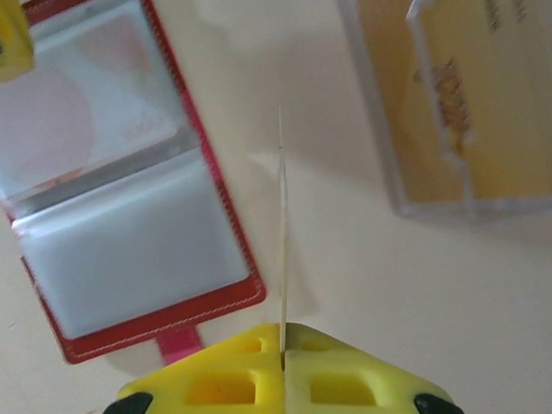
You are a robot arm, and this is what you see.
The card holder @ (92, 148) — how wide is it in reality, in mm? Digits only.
96
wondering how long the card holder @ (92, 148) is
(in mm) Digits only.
157
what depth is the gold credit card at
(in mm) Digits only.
137
